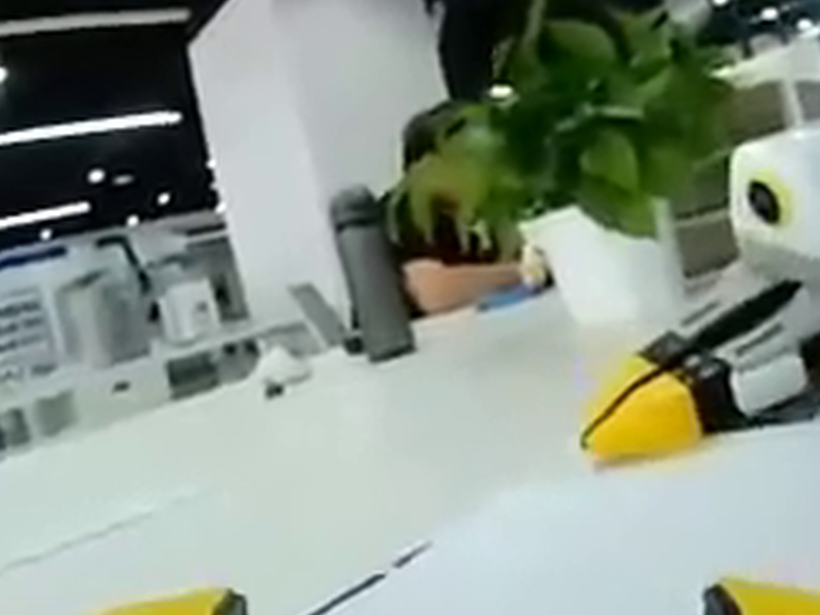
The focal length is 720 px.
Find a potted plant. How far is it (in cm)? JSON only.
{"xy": [598, 116], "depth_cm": 63.9}
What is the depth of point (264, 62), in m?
3.567
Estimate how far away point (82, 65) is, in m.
4.360
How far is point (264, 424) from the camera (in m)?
0.686
